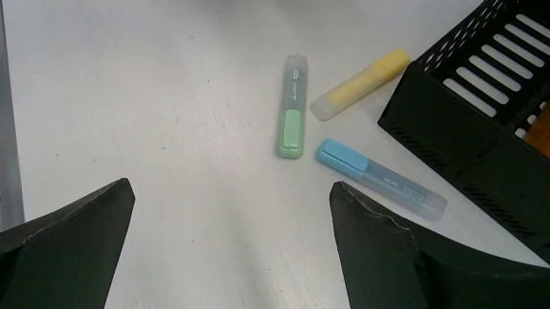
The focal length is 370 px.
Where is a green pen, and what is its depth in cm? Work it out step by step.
Location: (291, 131)
Endpoints: (282, 105), (305, 107)
Apparent span = √((305 − 282)² + (107 − 105)²) = 23 px
Real span ≈ 2.2 cm
Distance = focal length × real span ÷ apparent span = 370 × 2.2 ÷ 23 = 35.4 cm
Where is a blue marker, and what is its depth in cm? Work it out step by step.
Location: (415, 198)
Endpoints: (319, 147), (443, 212)
Apparent span = √((443 − 319)² + (212 − 147)²) = 140 px
Real span ≈ 11.8 cm
Distance = focal length × real span ÷ apparent span = 370 × 11.8 ÷ 140 = 31.2 cm
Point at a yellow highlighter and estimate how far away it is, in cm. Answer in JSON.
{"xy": [384, 69], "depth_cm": 37.7}
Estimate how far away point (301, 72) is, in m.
0.383
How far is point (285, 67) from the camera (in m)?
0.399
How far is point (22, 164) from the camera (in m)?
0.351
